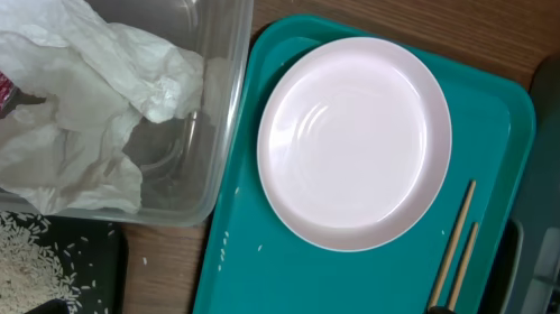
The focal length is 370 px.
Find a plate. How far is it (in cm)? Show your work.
Pixel: (355, 138)
Edges: (354, 38), (354, 250)
Apparent size = 250 − 38 = 212 px
Real size ≈ 18.6 cm
Depth = focal length × real size ÷ apparent size = 370 × 18.6 ÷ 212 = 32.5 cm
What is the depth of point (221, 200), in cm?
31.4
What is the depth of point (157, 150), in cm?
29.6
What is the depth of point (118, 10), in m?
0.273
